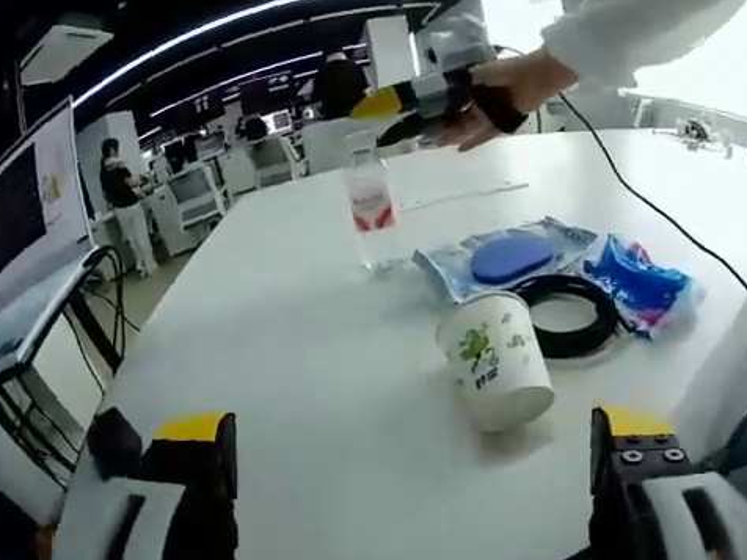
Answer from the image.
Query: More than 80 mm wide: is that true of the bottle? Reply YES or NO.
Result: NO
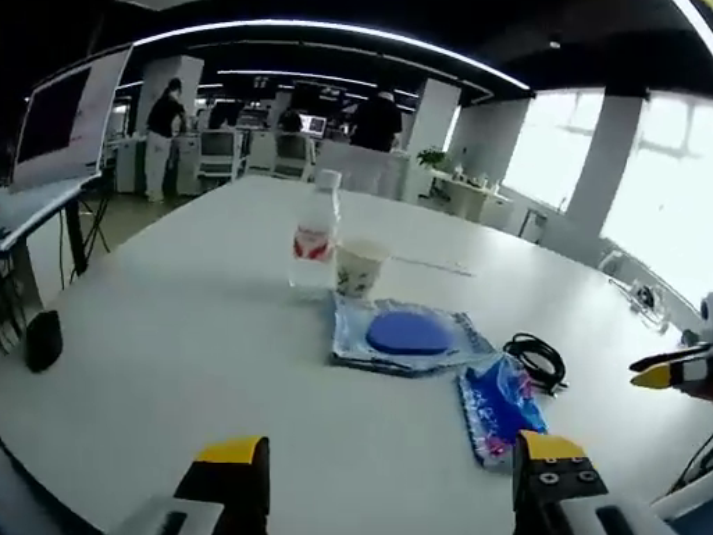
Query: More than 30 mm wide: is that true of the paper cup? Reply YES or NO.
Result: YES
